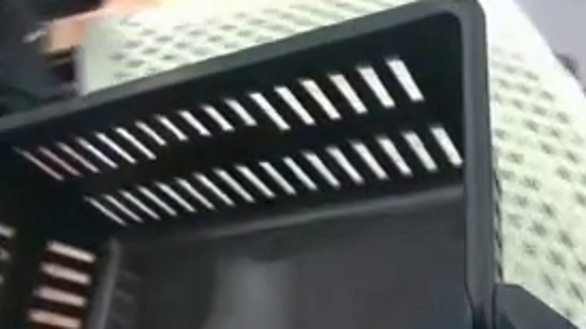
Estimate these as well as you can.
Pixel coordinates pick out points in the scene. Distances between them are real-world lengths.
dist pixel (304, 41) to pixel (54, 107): 72 mm.
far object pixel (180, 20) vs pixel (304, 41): Pixel (180, 20).
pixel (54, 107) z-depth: 192 mm.
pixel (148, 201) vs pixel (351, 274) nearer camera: Pixel (351, 274).
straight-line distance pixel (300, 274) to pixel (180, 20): 232 mm.
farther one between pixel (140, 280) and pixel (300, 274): Pixel (140, 280).
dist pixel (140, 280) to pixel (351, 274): 72 mm.
